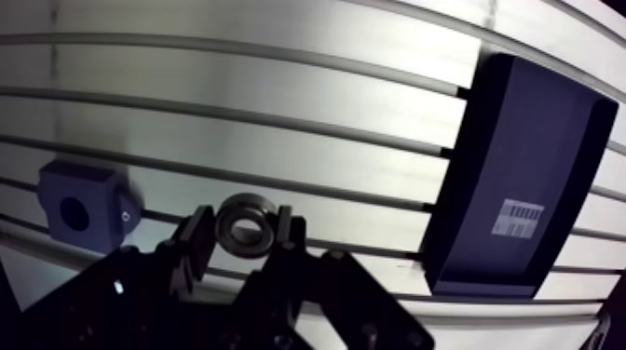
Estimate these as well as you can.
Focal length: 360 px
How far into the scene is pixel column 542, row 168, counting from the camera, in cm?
26.6 cm
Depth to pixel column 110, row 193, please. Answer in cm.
26.3 cm
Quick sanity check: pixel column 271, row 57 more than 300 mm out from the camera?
No
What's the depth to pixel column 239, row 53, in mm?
240 mm
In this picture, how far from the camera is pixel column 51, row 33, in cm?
22.5 cm
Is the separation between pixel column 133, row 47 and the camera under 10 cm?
No
